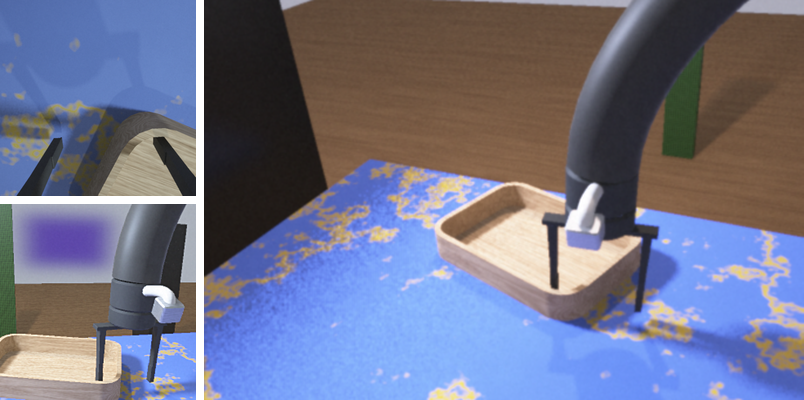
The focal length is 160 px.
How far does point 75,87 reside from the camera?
153 mm

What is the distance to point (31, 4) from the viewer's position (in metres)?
0.134

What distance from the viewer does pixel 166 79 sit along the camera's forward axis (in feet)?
0.495

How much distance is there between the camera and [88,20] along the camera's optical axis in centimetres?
13.8

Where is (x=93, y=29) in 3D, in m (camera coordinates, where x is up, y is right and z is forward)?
(0.059, -0.004, 0.139)

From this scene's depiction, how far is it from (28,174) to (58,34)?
14.8 cm

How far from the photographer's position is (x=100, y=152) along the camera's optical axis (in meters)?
0.171

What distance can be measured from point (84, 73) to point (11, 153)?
11.4 centimetres

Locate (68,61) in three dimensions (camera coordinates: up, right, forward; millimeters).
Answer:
(33, -26, 146)

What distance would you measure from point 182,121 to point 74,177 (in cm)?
12.9

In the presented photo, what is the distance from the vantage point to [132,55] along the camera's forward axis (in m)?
0.145

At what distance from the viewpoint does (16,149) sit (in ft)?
0.556

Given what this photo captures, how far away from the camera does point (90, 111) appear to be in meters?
0.159

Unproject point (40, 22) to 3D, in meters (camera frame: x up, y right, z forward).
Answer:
(0.064, -0.049, 0.138)

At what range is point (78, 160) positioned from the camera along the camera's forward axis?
17.3 centimetres
